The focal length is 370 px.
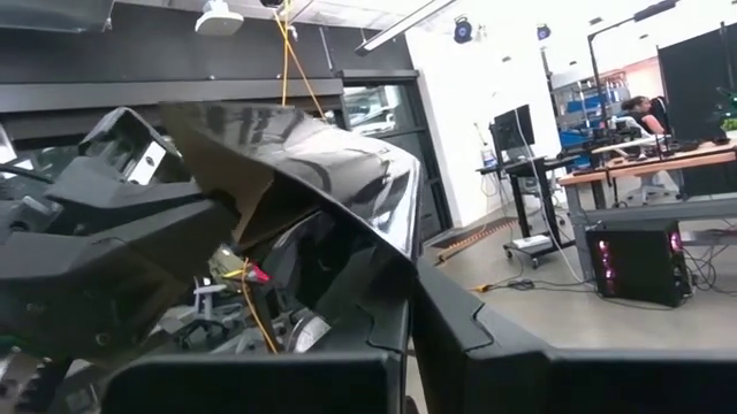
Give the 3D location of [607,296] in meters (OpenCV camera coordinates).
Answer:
(1.605, 0.624, 2.572)

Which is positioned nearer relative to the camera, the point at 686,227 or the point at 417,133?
the point at 686,227

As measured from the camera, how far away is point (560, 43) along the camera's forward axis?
15.532 feet

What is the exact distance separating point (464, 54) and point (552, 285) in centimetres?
358.9

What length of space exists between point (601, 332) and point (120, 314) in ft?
8.458

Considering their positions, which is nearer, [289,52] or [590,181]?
[590,181]

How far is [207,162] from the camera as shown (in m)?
0.123

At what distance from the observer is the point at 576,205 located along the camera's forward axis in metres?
2.837

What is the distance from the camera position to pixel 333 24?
4359 mm

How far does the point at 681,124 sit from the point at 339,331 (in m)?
3.670

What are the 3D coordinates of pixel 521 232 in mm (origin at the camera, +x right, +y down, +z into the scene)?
(1578, 288, 4061)

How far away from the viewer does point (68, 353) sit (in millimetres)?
133

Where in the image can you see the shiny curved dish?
[311, 166]

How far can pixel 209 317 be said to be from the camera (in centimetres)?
291.3

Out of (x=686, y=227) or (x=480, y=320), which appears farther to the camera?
(x=686, y=227)

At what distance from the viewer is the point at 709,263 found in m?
2.503

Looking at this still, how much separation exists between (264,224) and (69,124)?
3.537 m

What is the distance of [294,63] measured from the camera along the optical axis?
3.972 m
